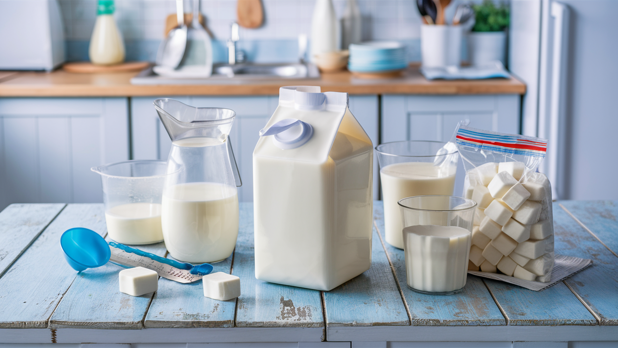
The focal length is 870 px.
- How far into the scene is the glass pitcher, counting from the camera? Answer in cm. Answer in JSON.
- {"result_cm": 106.6}
- Could you tell me how far apart the glass pitcher near (x=200, y=182) and the short glass tumbler near (x=437, y=241) really are? Answer in cm. Answer in JSON.
- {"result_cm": 30.2}
- Please report the distance between the lens and the tall drinking glass near (x=413, y=177). Answer in cm. Answer in JSON.
- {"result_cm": 110.3}
- Guess how far the short glass tumbler near (x=437, y=241) is from the lens. Answer in cm. Answer in JSON.
- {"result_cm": 96.5}
- From the camera, how far is the plastic spoon near (x=123, y=255)? Answer in cm. Answer in JSON.
- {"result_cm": 108.9}
- Would the milk carton be more than 180 centimetres from the camera in this shot? Answer in JSON.
- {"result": false}
